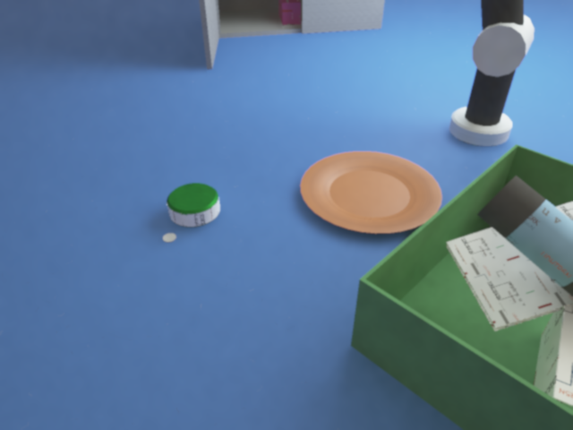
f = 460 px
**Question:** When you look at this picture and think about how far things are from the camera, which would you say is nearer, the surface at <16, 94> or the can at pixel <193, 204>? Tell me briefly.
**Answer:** Closer: the can at pixel <193, 204>

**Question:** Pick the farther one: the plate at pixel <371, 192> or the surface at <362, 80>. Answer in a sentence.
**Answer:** The surface at <362, 80> is further.

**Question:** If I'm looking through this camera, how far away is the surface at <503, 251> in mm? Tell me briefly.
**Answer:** Roughly 566 mm.

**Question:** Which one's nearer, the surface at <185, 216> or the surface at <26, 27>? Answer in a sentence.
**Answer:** It's the surface at <185, 216>.

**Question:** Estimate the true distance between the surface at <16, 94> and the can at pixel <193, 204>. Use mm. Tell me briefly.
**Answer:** 730 mm or so.

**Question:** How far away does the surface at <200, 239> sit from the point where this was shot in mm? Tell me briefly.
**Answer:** Depth: 736 mm.

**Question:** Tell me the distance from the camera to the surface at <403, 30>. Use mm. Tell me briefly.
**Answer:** Maybe 1539 mm.

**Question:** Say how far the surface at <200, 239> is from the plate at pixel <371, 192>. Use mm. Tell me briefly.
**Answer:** About 310 mm apart.

